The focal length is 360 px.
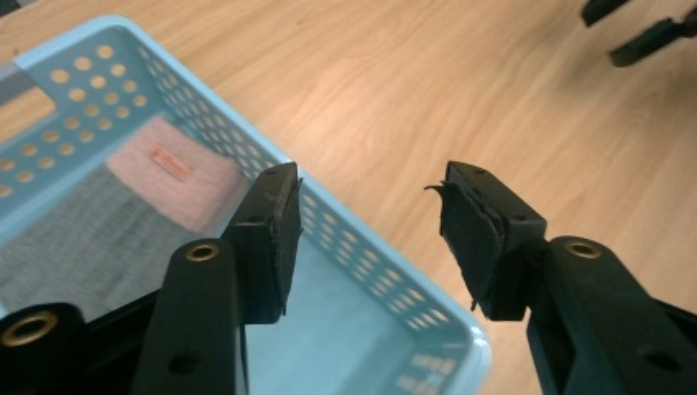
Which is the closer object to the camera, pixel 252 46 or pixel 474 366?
pixel 474 366

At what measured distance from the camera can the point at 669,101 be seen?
346mm

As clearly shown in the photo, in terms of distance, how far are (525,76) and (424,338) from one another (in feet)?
0.882

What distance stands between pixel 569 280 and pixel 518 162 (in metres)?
0.265

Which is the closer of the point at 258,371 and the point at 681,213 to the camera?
the point at 258,371

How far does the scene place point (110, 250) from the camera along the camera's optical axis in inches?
9.61

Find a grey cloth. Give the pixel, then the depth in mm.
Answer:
[74, 239], 246 mm

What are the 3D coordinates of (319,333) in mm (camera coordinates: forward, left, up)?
(235, 19, -89)

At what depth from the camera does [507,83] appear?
1.110ft

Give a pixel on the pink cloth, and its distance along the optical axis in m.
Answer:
(176,176), 0.262 m

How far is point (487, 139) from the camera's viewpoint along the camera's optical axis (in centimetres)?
31.0

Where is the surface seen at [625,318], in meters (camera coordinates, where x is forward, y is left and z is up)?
(0.055, -0.043, -0.019)

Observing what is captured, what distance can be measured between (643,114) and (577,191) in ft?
0.405

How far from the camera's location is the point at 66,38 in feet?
0.701

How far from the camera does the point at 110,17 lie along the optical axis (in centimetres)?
22.2

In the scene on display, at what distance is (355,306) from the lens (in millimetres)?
243

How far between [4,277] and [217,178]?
0.149 meters

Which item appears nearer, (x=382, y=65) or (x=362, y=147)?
(x=362, y=147)

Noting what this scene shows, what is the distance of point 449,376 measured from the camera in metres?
0.166
